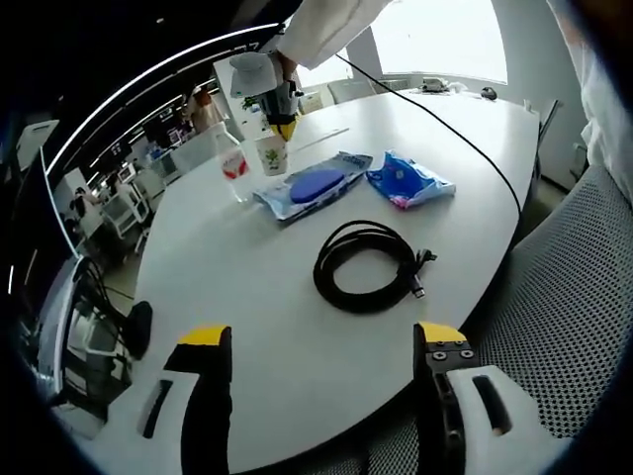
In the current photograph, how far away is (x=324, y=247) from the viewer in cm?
24.8

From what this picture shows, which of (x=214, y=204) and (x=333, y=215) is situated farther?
(x=214, y=204)

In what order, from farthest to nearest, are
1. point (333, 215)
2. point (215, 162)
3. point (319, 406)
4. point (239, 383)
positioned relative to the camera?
point (215, 162) > point (333, 215) > point (239, 383) > point (319, 406)

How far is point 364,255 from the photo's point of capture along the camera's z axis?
9.30 inches

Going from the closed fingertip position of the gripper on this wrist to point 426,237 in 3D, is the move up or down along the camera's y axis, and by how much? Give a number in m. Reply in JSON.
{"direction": "up", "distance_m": 0.049}

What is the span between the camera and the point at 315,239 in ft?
0.919

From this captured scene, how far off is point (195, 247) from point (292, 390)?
0.317m

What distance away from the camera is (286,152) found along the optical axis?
39.7cm

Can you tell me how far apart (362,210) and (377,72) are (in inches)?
122.79

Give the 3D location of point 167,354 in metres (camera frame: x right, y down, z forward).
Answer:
(-0.207, 0.159, 0.187)

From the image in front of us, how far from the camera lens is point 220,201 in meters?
0.469

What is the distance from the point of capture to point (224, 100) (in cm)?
427.9

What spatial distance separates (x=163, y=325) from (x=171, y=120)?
11.515 ft

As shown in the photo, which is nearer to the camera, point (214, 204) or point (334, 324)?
point (334, 324)

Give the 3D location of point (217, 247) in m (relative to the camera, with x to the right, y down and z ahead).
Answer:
(-0.181, 0.021, 0.326)

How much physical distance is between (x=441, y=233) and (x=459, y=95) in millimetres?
1503

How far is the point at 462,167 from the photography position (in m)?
0.324

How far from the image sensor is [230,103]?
4201 millimetres

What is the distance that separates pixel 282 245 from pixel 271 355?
6.00 inches

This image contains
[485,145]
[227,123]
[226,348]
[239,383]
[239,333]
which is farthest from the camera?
[227,123]

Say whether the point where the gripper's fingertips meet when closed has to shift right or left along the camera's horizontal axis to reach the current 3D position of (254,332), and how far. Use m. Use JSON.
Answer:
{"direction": "left", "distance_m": 0.070}

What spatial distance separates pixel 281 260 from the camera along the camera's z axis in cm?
26.7

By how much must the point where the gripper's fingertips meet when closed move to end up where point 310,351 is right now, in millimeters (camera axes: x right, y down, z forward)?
(-9, 56, 46)

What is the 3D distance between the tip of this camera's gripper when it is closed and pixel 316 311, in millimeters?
82

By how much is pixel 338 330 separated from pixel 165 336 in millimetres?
246

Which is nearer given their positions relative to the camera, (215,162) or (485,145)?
(485,145)

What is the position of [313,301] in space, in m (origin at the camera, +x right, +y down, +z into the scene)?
(-0.010, 0.069, 0.211)
